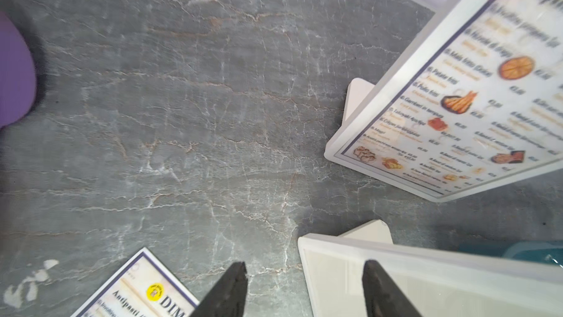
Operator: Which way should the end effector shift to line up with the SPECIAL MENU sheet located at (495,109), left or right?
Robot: right
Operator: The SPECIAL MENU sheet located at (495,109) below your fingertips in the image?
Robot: no
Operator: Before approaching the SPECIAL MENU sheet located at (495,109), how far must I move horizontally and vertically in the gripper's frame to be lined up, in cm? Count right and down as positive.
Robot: (13.4, -5.0)
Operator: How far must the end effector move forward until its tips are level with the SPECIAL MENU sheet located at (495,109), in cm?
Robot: 7.9
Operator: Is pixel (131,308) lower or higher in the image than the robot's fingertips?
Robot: lower
